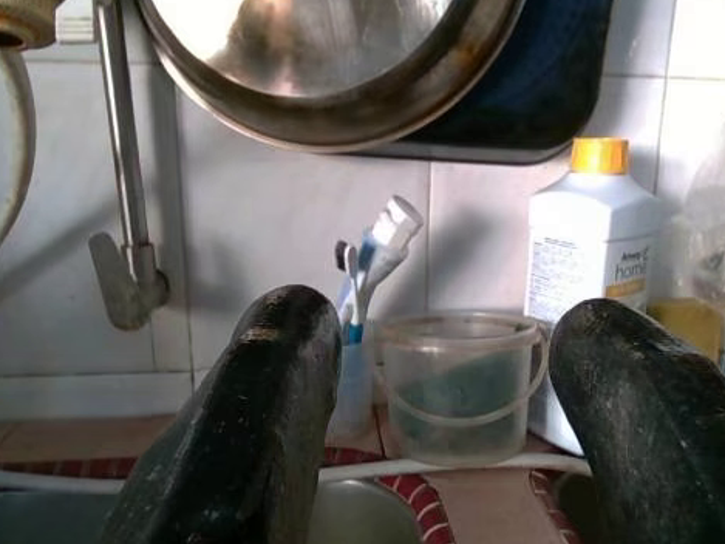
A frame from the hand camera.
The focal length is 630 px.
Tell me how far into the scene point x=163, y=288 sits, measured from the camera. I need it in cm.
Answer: Somewhere near 47.9 cm.
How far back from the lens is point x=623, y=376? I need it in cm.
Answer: That's 7.9 cm.
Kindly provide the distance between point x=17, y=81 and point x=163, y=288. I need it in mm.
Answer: Roughly 185 mm.
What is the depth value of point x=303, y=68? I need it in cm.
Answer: The camera is 39.0 cm from point x=303, y=68.
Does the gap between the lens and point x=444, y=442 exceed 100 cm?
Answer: No
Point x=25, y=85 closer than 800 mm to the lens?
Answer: Yes
